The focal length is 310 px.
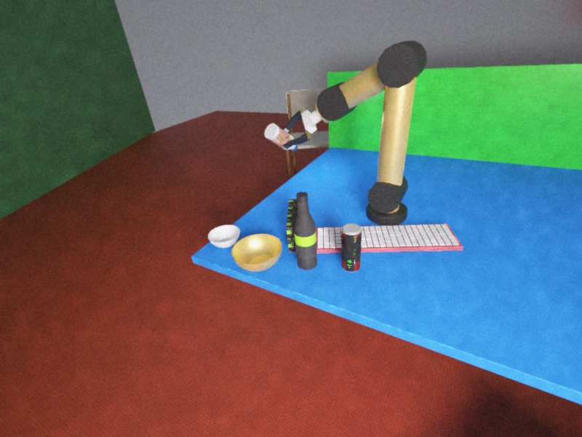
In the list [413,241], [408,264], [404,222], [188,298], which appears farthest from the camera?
[188,298]

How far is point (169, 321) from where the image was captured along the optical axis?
1688 millimetres

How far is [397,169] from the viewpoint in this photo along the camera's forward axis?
972mm

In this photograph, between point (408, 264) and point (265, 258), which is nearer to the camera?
point (408, 264)

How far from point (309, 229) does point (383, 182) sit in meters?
0.342

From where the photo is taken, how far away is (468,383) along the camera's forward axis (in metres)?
1.262

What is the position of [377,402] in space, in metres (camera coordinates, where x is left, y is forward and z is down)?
(-0.349, 1.230, 0.736)

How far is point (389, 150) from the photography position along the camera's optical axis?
944mm

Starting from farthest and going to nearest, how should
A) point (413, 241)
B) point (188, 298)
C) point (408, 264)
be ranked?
point (188, 298) → point (413, 241) → point (408, 264)

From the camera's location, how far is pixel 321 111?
3.420ft

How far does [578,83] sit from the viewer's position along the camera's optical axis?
1.160 m

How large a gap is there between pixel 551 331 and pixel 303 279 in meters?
0.564

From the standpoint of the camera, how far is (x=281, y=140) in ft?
3.742

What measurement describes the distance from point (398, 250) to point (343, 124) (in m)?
0.998

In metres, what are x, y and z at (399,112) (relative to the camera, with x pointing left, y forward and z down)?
(-0.310, 0.880, -0.304)

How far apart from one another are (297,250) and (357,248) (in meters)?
0.166

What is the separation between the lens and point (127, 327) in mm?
1679

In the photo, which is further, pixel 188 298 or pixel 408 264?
pixel 188 298

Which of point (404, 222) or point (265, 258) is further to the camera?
point (404, 222)

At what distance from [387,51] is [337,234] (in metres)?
0.538

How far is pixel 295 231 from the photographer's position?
84.3cm

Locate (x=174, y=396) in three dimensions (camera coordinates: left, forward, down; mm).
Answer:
(504, 1324, 768)

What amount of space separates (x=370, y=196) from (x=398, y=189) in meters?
0.091
